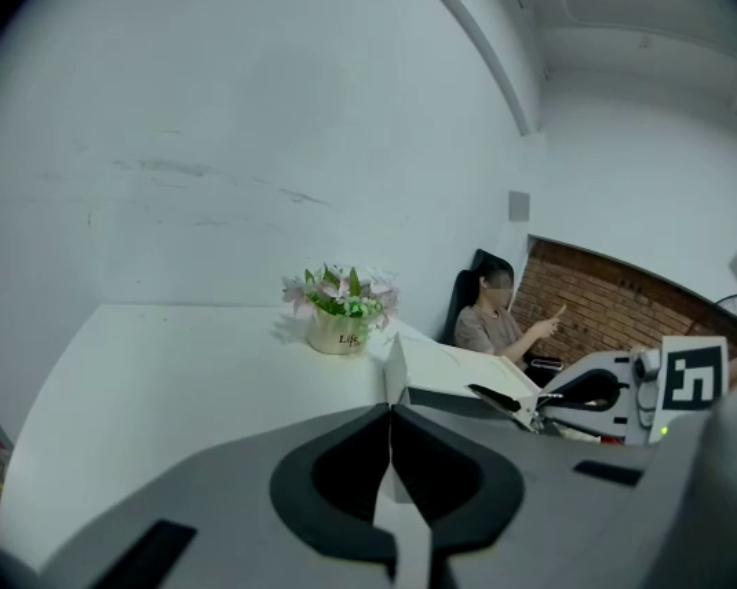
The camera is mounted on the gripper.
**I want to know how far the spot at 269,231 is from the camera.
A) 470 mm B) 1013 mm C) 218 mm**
A)

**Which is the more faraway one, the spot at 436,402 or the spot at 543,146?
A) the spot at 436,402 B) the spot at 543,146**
B)

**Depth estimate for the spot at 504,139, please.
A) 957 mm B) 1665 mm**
A)

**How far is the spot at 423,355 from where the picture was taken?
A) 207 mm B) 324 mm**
B)

